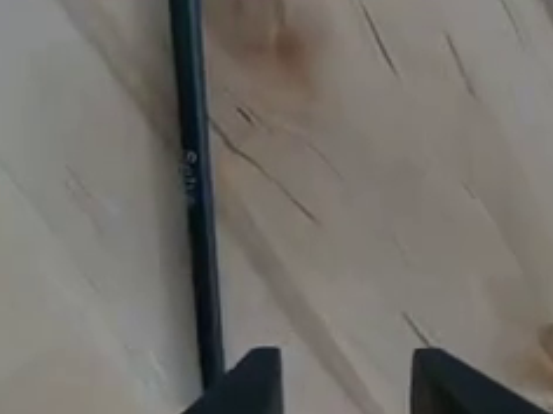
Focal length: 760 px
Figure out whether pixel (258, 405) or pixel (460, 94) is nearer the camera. Pixel (258, 405) is closer to the camera.
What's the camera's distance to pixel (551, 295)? Maybe 6.7 in.
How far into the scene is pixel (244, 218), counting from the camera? 6.3 in or so.
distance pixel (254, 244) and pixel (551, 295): About 2.7 in apart.
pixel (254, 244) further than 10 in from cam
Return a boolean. False
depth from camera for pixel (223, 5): Somewhere near 6.0 in.
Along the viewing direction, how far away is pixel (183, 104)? The camera is 6.1 in from pixel (183, 104).
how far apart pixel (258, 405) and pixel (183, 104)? It comes to 3.4 in.
